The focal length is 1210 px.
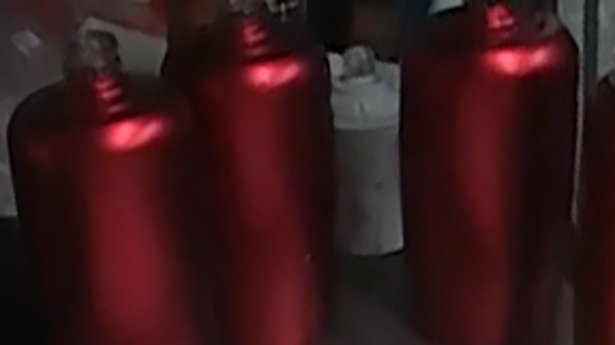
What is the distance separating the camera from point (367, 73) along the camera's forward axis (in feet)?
2.368

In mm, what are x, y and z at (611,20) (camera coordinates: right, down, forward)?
(166, -83, 676)

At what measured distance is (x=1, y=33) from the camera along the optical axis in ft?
2.528

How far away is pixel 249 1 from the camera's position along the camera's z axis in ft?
1.916

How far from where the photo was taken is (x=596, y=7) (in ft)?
2.185

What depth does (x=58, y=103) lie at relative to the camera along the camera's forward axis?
526 millimetres

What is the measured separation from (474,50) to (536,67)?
0.030m

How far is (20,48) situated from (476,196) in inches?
13.29

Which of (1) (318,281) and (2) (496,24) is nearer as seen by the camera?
(2) (496,24)

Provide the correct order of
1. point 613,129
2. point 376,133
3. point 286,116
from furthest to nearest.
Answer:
point 376,133 → point 286,116 → point 613,129

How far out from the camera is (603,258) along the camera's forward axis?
56.7 cm

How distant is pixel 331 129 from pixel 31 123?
0.176 m

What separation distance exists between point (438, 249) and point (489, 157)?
58 mm

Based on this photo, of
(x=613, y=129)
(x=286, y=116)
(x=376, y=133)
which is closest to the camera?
(x=613, y=129)

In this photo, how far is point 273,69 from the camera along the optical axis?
0.580 m

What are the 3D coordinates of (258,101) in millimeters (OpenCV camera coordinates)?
(-24, -35, 595)

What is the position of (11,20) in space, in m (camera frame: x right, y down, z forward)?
(-0.187, -0.096, 0.758)

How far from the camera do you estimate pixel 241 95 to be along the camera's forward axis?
1.915 ft

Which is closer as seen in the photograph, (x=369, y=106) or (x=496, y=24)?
(x=496, y=24)

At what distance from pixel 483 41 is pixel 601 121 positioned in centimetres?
6.6

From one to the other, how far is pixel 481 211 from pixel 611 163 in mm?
78

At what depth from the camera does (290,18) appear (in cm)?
67.1
